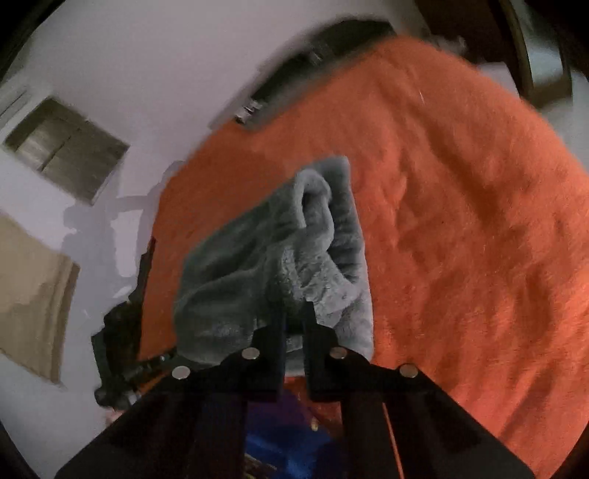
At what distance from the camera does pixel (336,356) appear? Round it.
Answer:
3 inches
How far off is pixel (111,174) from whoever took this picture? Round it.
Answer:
40 inches
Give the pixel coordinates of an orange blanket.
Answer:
(460,221)
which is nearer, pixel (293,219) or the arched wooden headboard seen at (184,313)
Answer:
arched wooden headboard not visible
